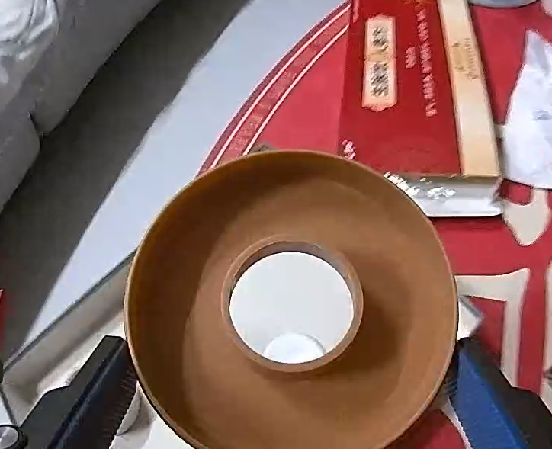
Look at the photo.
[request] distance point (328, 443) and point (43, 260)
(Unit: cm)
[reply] 99.6
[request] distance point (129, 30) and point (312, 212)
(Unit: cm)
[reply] 116.4
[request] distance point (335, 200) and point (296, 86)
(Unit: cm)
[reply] 34.1
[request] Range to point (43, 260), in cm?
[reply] 95.0
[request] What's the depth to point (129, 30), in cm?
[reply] 109.8
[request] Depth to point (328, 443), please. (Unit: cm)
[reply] 10.4
